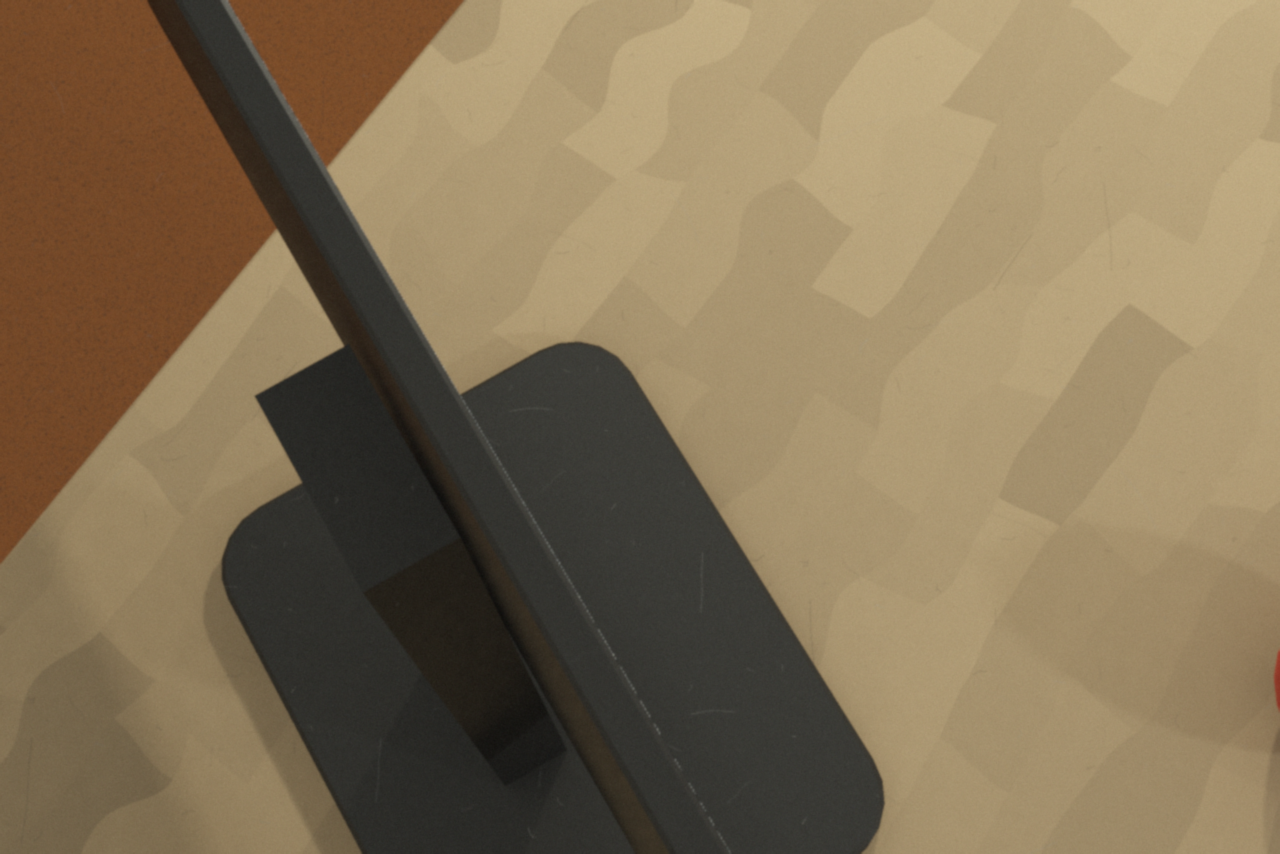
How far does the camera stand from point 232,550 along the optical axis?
74.5cm

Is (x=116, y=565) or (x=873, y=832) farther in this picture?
(x=116, y=565)

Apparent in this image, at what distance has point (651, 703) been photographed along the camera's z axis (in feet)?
2.35

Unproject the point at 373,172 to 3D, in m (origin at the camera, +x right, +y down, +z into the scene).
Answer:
(-0.105, -0.101, 0.804)

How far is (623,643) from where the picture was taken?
726 millimetres

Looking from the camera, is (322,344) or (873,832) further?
(322,344)

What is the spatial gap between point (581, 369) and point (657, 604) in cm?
9.5

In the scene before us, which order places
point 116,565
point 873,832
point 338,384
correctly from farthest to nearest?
point 116,565 > point 873,832 > point 338,384

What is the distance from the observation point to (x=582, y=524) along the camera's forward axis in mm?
741

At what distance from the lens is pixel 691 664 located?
0.72 metres

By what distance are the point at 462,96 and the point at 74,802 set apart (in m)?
0.31

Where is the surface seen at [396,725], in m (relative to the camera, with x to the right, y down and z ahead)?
(-0.086, 0.106, 0.720)

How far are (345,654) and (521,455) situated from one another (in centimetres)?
9.7

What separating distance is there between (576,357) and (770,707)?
15.0 cm

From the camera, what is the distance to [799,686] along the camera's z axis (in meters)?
0.72

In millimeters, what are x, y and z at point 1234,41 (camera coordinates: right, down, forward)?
(234, -152, 801)

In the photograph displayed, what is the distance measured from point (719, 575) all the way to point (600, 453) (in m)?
0.06

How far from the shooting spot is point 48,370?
171.4cm

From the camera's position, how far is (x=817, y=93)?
0.80 m

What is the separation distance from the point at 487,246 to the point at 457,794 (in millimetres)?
214

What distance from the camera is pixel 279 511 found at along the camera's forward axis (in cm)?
74.9

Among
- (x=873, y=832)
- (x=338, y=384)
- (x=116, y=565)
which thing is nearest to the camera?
(x=338, y=384)
